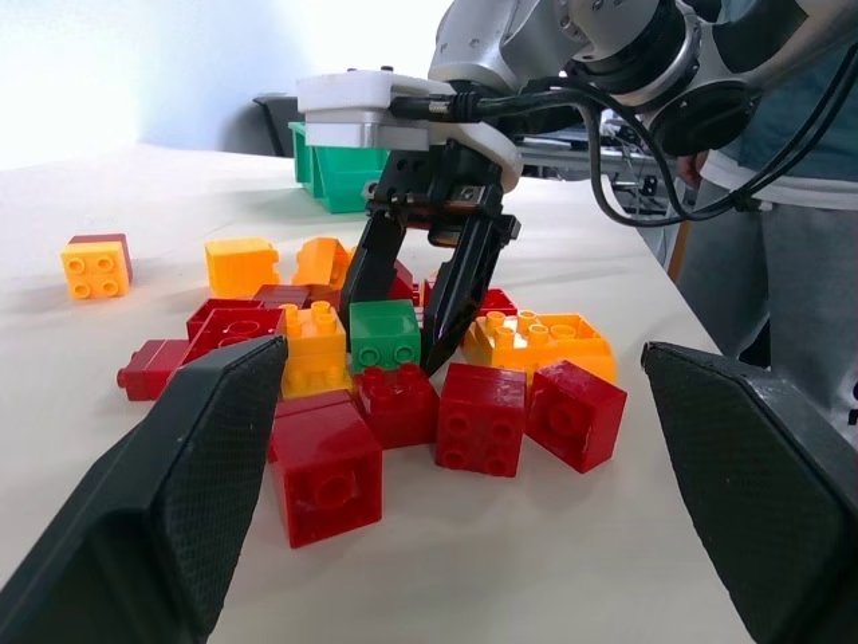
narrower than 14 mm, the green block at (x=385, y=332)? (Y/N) N
